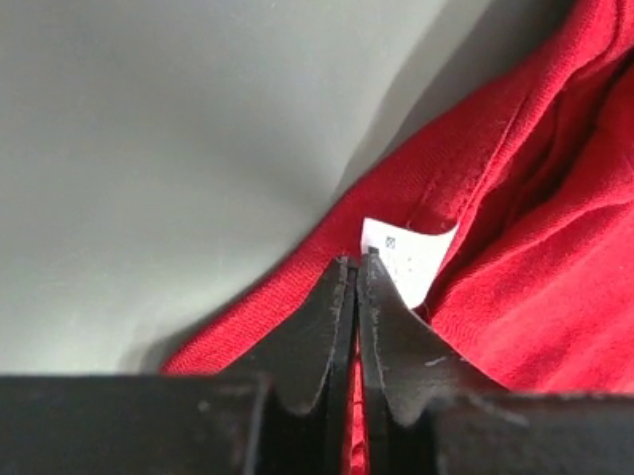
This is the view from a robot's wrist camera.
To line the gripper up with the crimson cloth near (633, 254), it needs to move 98 mm right.
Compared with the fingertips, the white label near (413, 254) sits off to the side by 14 mm right.
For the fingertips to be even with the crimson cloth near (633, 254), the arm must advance 44 mm.
